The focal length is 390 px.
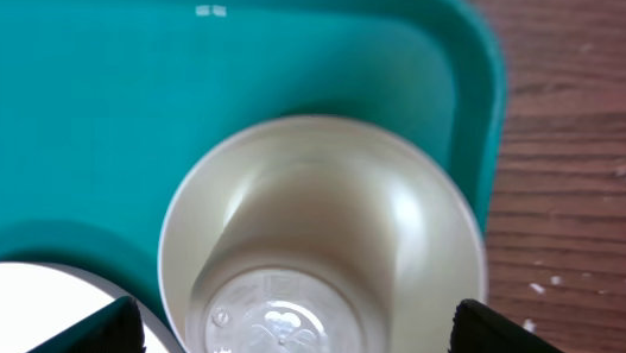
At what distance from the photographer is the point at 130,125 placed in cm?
19.2

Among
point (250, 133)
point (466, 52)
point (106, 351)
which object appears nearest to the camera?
point (106, 351)

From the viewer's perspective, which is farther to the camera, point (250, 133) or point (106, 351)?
point (250, 133)

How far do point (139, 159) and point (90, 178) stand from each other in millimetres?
31

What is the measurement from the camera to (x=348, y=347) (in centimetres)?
10.0

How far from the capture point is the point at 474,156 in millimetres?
163

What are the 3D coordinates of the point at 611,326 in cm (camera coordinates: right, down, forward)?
(13.6, 6.9, 18.1)

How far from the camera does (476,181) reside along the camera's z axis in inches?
6.39

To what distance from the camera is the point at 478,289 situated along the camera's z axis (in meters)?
0.133

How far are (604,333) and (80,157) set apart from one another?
0.270 metres

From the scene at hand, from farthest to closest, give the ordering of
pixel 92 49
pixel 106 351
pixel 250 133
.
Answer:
pixel 92 49 → pixel 250 133 → pixel 106 351

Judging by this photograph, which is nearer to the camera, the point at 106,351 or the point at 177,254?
the point at 106,351

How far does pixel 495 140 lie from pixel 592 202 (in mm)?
58

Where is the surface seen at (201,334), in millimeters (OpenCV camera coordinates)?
(-31, 44, 107)

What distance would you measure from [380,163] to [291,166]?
0.031 metres

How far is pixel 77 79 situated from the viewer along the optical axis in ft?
0.629

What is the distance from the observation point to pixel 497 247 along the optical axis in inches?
7.16

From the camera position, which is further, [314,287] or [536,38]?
[536,38]

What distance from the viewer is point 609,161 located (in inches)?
6.71

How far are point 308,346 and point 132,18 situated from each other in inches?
6.72

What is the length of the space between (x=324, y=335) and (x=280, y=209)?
38 mm

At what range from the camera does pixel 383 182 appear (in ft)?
0.440

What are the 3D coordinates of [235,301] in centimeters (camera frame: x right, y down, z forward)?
(-2.1, 3.3, 10.1)
